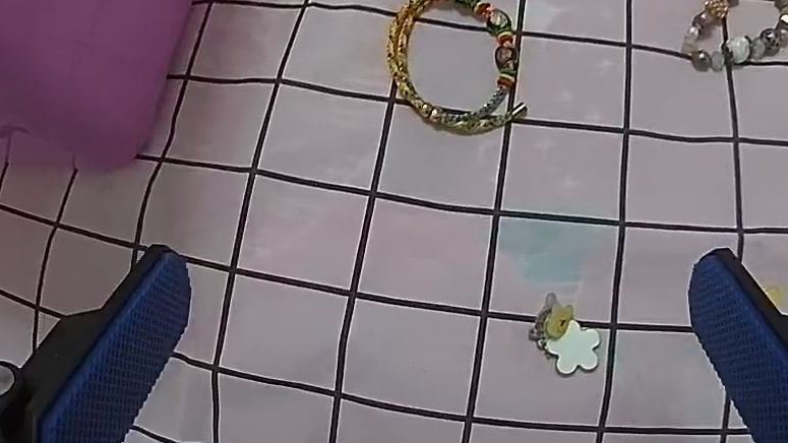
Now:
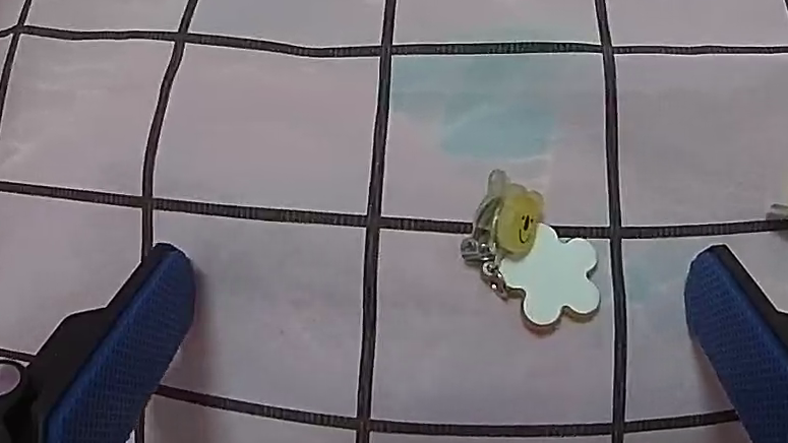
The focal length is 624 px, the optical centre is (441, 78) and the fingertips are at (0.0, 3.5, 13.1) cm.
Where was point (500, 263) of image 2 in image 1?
[547, 341]
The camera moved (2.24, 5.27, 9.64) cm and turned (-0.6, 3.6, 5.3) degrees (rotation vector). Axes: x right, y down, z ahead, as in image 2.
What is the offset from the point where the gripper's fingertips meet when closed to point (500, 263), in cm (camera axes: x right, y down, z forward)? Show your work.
In image 1: (547, 341)
Lens distortion: too large to triangulate
Estimated depth ~ 11.1 cm
Right of the camera = (x - centre x) * depth / focal length = (500 - 441) * 11.1 / 624 = 1.0 cm
Down from the camera = (y - centre y) * depth / focal length = (263 - 78) * 11.1 / 624 = 3.3 cm
Offset = (right, down, depth) - fingertips = (1.0, 3.3, 11.1) - (0.0, 3.5, 13.1) = (1.0, -0.2, -2.0) cm
Would closing now pinch that exact spot? yes
